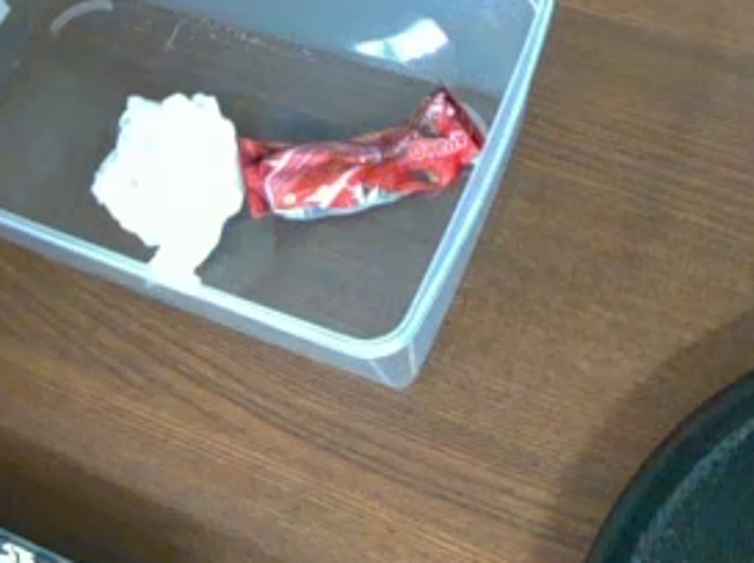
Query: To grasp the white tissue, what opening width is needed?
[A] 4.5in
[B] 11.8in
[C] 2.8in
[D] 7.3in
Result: C
